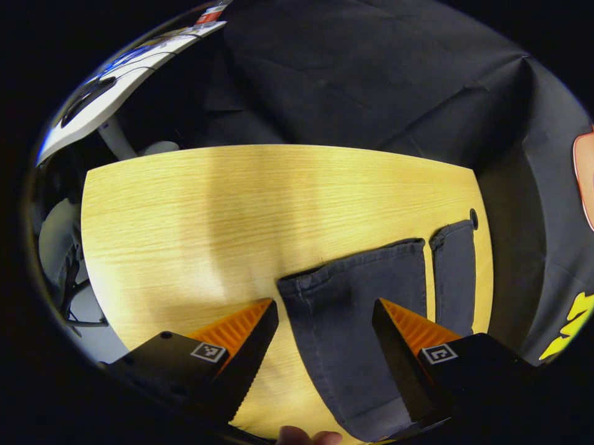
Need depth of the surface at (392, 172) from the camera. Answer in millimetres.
around 205 mm
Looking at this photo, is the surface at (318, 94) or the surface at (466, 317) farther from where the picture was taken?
the surface at (318, 94)
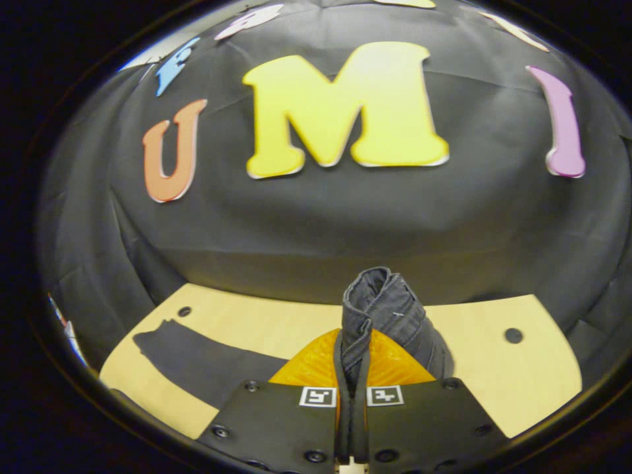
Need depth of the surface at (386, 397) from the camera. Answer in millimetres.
around 50 mm
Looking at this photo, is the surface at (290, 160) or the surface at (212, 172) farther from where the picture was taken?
the surface at (212, 172)
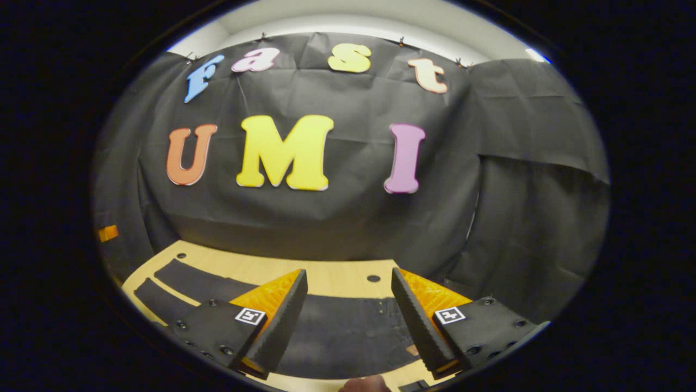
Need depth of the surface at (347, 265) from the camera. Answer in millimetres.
around 670 mm
